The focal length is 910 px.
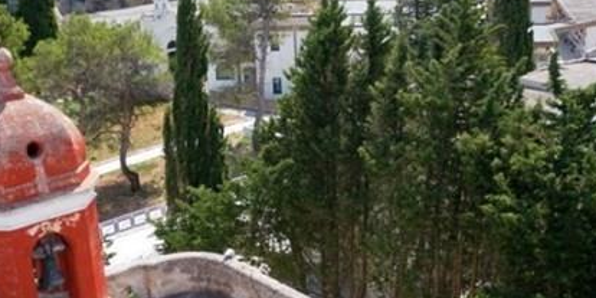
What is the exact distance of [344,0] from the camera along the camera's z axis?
62.0 meters

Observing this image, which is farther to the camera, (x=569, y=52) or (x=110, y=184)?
(x=569, y=52)

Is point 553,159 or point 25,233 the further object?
point 553,159

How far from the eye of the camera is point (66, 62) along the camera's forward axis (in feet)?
130

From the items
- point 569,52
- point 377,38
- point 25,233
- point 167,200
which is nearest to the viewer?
point 25,233

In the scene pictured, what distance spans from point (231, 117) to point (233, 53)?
508 cm

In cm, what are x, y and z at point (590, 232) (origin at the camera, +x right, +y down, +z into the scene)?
(521, 149, 1634)

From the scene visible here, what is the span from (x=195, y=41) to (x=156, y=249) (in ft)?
25.2

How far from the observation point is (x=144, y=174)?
45074 millimetres

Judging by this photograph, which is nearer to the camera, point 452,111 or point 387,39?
point 452,111

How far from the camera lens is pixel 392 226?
2102 cm

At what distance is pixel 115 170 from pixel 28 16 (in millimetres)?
11093

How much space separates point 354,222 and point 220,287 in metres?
7.87

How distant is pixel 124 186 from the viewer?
143 ft

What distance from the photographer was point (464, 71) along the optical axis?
65.1ft

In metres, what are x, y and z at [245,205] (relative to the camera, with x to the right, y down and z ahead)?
(-1.38, 1.47, 23.61)

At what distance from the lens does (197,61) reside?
32304 millimetres

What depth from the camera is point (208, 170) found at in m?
30.7

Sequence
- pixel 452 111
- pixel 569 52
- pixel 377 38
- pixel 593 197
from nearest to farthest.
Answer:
pixel 593 197, pixel 452 111, pixel 377 38, pixel 569 52

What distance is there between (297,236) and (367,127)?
3.56 meters

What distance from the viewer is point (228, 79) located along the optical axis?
57.9 m

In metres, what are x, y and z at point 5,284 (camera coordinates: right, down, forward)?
(-4.07, 1.88, 12.36)

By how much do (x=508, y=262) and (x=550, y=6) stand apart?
51.6 meters
